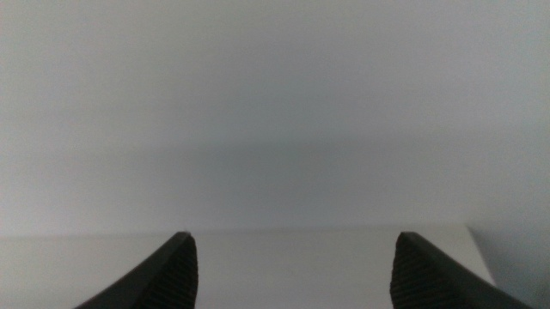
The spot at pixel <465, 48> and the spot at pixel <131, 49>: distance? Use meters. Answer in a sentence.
That's roughly 0.43 m.
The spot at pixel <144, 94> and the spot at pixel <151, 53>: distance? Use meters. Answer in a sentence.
That's roughly 0.06 m.
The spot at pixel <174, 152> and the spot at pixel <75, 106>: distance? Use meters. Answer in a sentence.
That's roughly 0.15 m.
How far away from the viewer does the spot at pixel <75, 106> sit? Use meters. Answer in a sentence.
The spot at pixel <75, 106> sits about 0.56 m away.
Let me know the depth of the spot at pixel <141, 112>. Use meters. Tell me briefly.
0.56 m from the camera.
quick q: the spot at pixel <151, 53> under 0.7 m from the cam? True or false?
true
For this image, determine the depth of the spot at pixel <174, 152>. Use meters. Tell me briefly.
About 0.59 m from the camera.
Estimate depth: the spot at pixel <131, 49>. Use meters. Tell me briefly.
Roughly 0.52 m.
